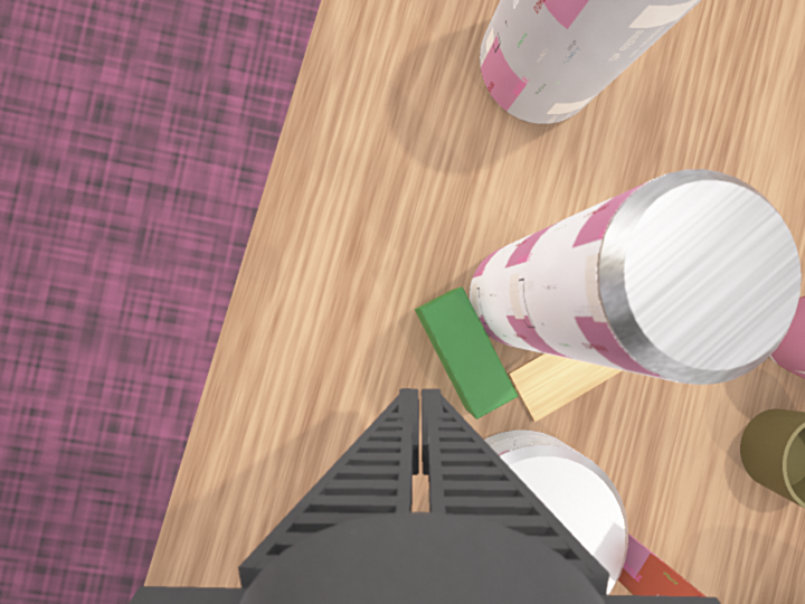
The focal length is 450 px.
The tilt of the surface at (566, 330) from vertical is 0 deg.
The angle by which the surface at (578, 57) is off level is 90 deg.
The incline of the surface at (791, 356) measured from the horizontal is 76 deg.
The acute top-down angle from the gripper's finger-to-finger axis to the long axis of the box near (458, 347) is 63 deg.
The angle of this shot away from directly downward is 6 deg.
